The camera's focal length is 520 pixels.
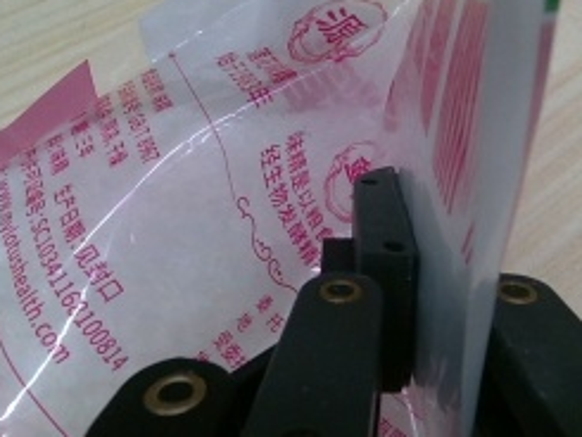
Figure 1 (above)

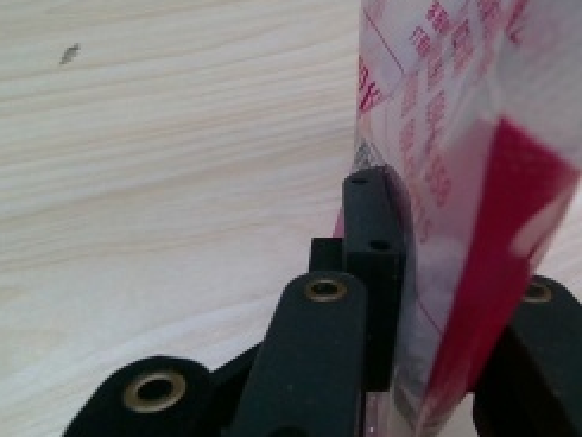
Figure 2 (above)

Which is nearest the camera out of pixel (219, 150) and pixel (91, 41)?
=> Pixel (219, 150).
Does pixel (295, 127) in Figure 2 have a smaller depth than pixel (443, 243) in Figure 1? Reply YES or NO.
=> NO.
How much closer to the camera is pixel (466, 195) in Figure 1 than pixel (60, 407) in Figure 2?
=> 86 millimetres.
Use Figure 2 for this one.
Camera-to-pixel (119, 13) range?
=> Roughly 269 millimetres.
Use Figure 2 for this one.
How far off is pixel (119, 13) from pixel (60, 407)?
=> Roughly 195 millimetres.
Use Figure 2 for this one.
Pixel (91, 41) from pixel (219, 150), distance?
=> Roughly 97 millimetres.
